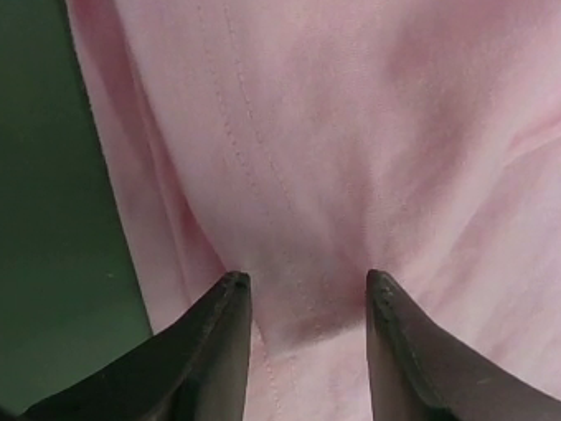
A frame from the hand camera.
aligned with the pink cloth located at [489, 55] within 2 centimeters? No.
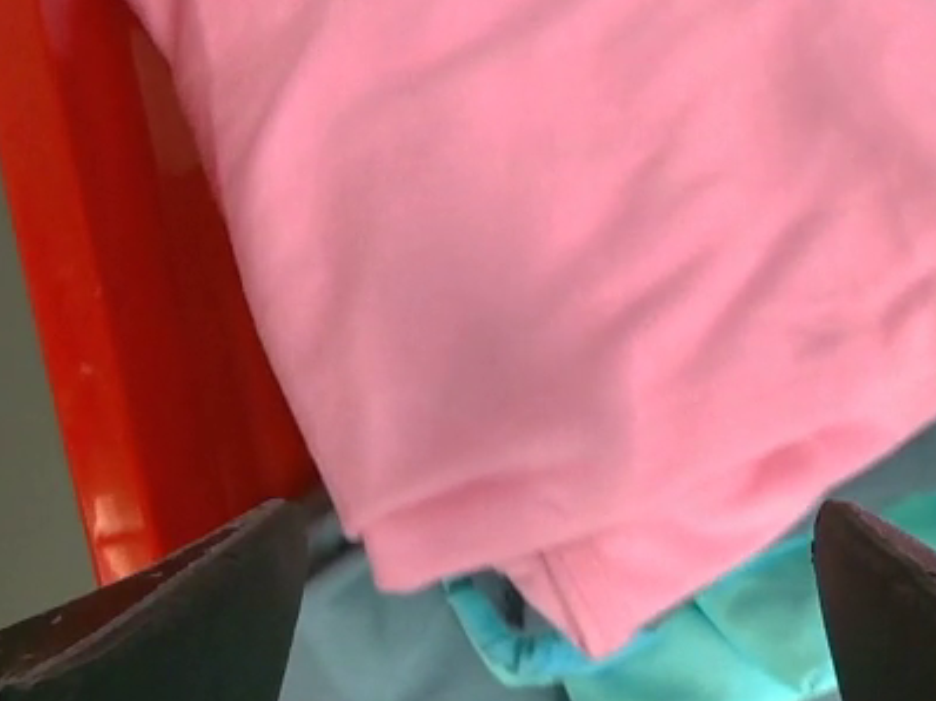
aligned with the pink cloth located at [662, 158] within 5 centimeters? Yes.
